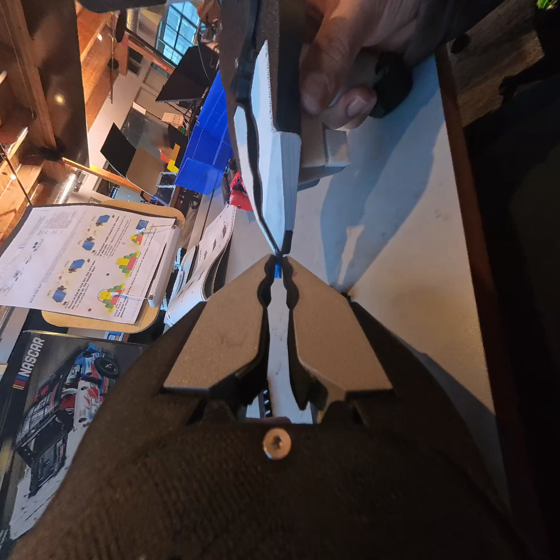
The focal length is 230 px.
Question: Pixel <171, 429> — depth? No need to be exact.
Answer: 6 centimeters.

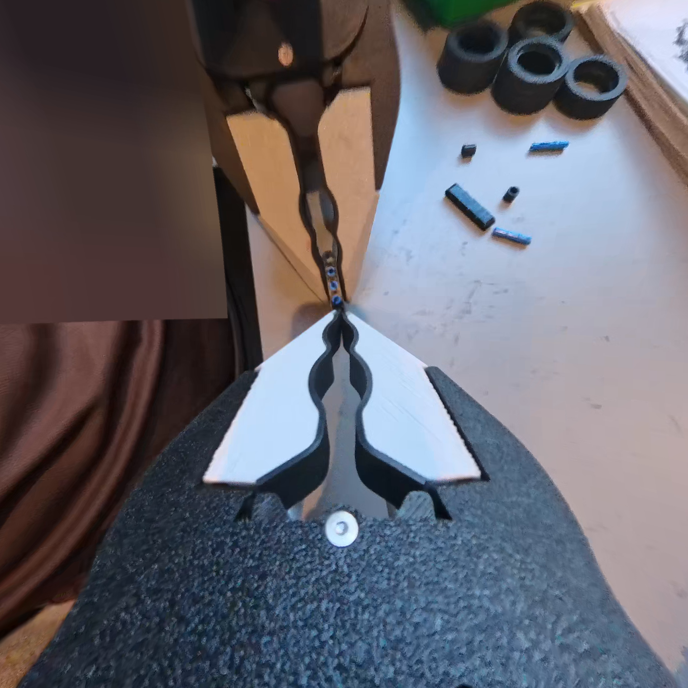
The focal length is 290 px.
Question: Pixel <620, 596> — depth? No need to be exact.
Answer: 15 centimeters.

